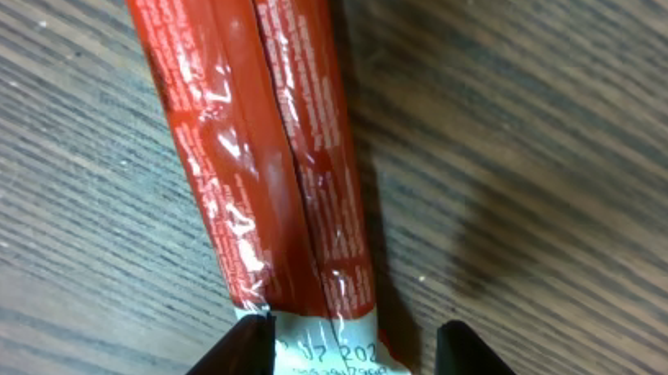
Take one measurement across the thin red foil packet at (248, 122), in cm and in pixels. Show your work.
Actual size ≈ 2.8 cm
Opposite edges: (176, 146), (343, 93)
Apparent size = √((343 − 176)² + (146 − 93)²) = 175 px
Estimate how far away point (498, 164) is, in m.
0.090
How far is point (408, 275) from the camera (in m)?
0.103
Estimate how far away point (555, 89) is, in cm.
8.3
